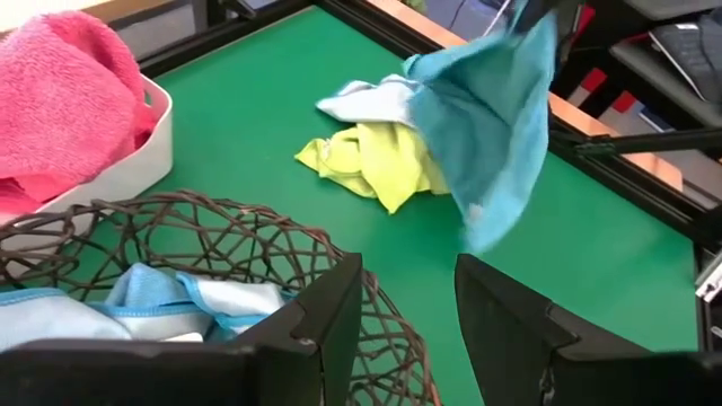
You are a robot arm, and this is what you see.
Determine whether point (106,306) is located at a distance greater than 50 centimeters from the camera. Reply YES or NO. NO
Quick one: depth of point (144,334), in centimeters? about 21.7 centimeters
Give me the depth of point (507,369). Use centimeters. about 7.0 centimeters
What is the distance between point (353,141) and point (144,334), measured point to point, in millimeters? about 301 millimeters
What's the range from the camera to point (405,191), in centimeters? about 42.1 centimeters
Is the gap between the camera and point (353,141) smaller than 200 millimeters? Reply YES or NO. NO
